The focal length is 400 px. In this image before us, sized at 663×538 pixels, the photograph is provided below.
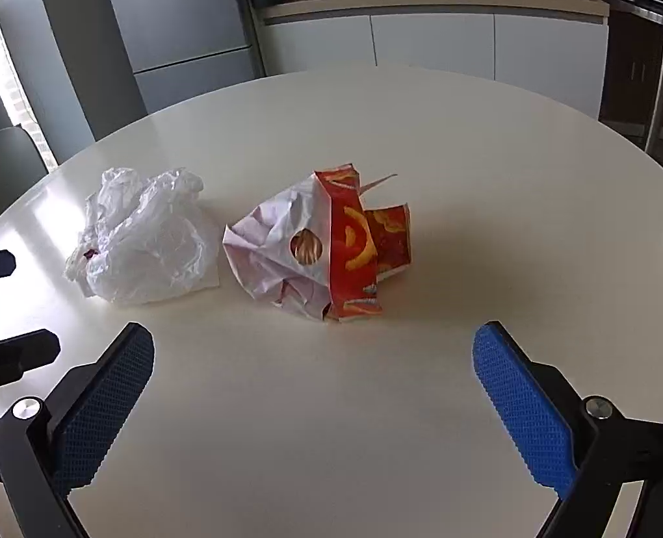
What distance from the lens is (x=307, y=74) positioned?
0.545 m

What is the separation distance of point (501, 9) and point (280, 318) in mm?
1197

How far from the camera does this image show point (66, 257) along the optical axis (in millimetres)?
311

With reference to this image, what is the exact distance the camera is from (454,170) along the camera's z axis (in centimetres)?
31.2

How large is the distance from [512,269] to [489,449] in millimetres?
115

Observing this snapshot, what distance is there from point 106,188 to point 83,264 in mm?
61

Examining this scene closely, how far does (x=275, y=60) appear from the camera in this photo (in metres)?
1.263

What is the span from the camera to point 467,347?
0.200 metres

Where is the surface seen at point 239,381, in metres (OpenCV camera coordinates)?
(-0.049, 0.062, 0.207)

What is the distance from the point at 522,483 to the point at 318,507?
0.295 ft

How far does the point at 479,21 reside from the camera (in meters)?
0.983

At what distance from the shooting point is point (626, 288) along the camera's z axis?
0.659 feet

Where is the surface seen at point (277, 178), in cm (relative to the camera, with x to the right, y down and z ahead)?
(-4.7, -8.0, 34.6)

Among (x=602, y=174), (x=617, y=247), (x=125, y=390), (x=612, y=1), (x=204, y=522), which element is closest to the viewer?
(x=125, y=390)

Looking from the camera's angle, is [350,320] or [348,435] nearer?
[348,435]

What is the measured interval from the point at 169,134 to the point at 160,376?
361 mm

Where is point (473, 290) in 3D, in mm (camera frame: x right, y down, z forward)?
(83, 14, 225)

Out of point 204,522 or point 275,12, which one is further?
point 275,12

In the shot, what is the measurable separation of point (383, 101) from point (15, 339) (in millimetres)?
424

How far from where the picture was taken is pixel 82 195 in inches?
15.37

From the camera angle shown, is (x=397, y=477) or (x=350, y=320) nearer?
(x=397, y=477)

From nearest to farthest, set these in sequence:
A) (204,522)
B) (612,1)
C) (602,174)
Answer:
(204,522)
(602,174)
(612,1)

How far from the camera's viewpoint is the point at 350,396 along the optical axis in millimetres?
193
